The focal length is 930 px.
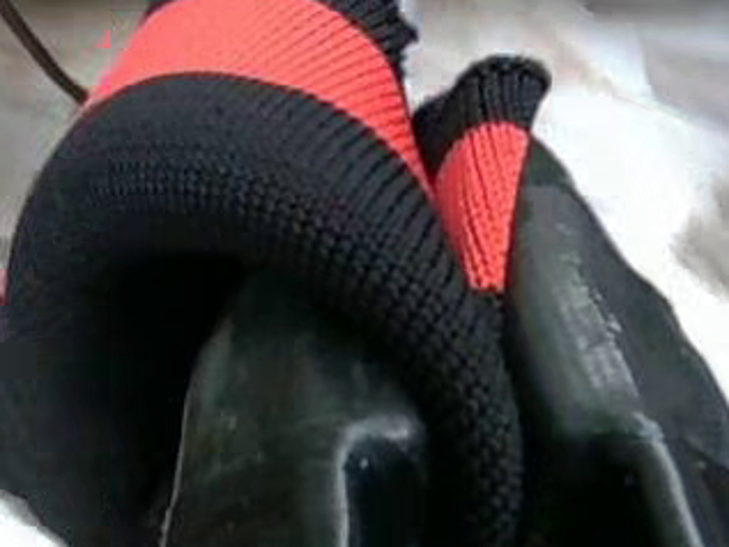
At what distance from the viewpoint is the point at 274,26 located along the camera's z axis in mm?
71

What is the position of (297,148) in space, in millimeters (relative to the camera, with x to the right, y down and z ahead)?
(-4, -8, 60)

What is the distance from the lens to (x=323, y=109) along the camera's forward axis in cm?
6.4

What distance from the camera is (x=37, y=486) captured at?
0.274ft

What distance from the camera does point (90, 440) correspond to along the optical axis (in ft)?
0.259

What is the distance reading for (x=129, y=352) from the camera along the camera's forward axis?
72mm

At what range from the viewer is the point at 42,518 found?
0.087 m

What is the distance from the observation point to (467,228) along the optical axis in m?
0.071

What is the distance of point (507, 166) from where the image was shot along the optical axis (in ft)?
0.244

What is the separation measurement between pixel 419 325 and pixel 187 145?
19mm

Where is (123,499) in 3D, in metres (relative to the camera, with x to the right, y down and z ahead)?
(-0.022, 0.020, 0.083)

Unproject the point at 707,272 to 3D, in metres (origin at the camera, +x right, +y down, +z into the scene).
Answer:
(0.466, -0.005, 1.341)

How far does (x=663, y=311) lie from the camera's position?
71mm
